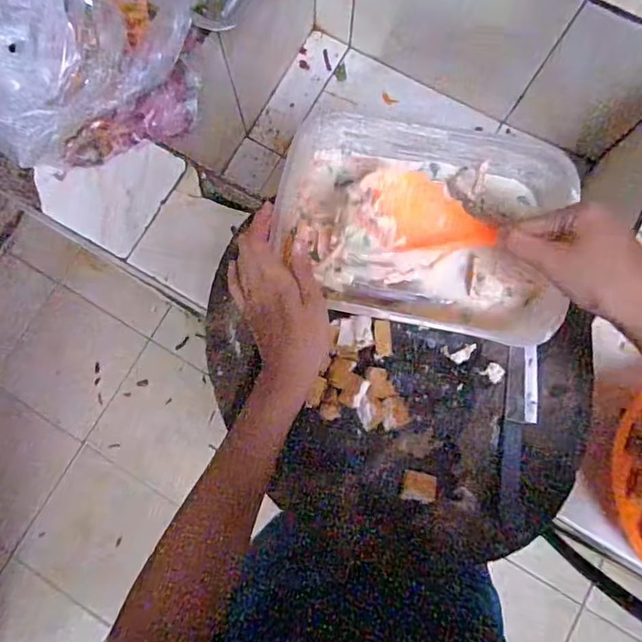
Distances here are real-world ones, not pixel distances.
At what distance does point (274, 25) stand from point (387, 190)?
0.48 meters

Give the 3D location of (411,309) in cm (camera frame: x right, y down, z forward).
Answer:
(8.3, -1.1, 47.8)

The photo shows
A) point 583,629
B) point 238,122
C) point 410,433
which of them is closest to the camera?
point 410,433

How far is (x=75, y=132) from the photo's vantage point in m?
0.49

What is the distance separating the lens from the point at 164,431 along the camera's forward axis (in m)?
1.32

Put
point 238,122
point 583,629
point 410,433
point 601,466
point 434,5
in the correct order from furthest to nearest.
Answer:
point 583,629
point 238,122
point 434,5
point 601,466
point 410,433

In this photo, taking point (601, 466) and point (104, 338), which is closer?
point (601, 466)

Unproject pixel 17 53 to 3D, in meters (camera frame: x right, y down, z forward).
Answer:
(-0.303, -0.266, 0.484)

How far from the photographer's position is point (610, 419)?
1.673 ft

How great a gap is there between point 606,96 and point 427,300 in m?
0.46

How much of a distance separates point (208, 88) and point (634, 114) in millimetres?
580

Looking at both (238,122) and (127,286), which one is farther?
(127,286)

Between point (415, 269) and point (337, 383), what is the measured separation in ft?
0.42

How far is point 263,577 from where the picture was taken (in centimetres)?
40.4

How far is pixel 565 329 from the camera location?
468 millimetres

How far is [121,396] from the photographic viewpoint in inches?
49.94

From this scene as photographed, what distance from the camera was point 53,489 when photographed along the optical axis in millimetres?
1250

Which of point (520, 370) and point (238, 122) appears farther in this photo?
point (238, 122)

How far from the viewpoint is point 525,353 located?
472mm

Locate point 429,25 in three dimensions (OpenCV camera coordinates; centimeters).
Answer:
(15.9, -43.5, 73.2)

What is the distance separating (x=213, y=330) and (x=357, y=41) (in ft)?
2.05

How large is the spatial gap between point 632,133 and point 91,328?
1206mm

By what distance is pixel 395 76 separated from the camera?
0.85 metres
